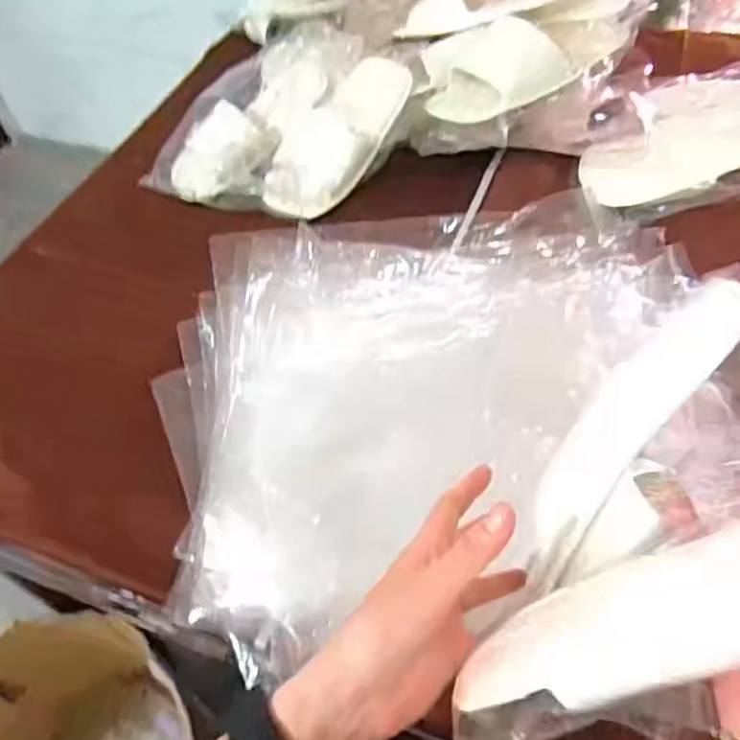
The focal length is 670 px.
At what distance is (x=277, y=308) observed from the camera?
586mm

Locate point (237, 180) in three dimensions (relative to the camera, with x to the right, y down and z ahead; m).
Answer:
(-0.150, -0.214, 0.764)

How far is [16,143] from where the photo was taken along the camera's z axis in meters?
2.288

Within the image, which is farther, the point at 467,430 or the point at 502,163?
the point at 502,163

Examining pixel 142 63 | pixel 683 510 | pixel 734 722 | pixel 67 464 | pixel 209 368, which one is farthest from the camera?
pixel 142 63

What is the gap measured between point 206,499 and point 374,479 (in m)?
0.134

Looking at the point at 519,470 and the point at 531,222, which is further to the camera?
the point at 531,222

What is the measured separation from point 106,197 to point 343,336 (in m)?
0.417

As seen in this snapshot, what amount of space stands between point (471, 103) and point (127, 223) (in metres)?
0.429

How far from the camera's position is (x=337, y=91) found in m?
0.817

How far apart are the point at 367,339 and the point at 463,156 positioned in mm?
341

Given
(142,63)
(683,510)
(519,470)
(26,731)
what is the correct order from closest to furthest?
(683,510)
(519,470)
(26,731)
(142,63)

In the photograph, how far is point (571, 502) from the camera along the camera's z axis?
43.0 centimetres

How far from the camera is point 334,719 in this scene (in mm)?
312

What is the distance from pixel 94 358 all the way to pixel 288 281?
11.96 inches

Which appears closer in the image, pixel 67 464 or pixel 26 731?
pixel 67 464

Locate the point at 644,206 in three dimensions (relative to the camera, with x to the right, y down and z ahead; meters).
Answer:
(0.296, -0.176, 0.727)

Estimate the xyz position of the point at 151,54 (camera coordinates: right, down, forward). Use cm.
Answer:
(-72.8, -105.5, 225.2)

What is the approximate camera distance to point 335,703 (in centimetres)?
31.4

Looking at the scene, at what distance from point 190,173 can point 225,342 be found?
0.264 metres

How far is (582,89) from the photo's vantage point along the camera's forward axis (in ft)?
2.578

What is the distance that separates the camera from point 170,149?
2.671 ft

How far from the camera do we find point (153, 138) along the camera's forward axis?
87.4cm
